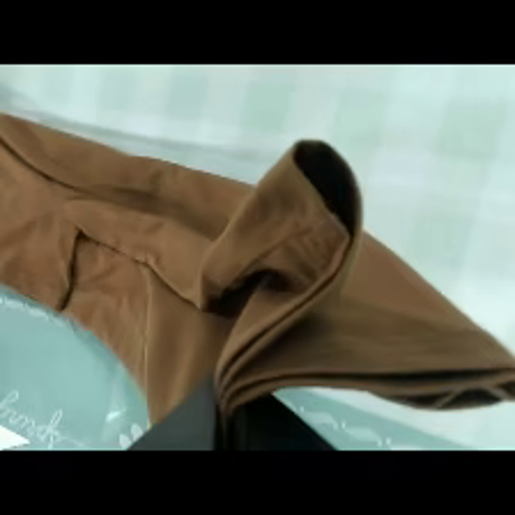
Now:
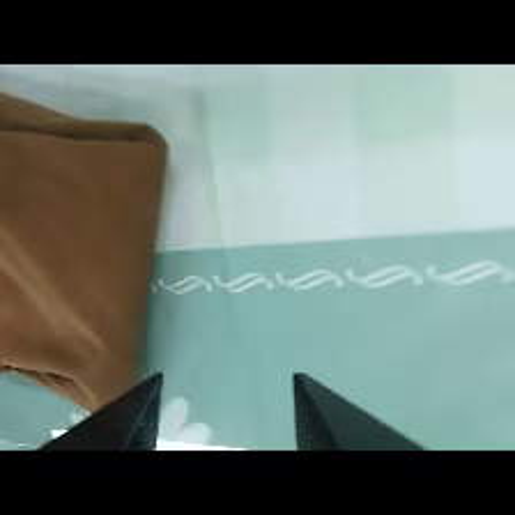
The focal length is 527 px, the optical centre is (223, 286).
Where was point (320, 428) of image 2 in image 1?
on the gripper
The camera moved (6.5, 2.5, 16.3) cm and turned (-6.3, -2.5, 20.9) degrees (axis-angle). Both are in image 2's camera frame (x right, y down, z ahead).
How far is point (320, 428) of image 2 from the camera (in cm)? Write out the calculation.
Same point in image 1: it moves with the camera, so can't triangulate
Depth ≈ 16.0 cm
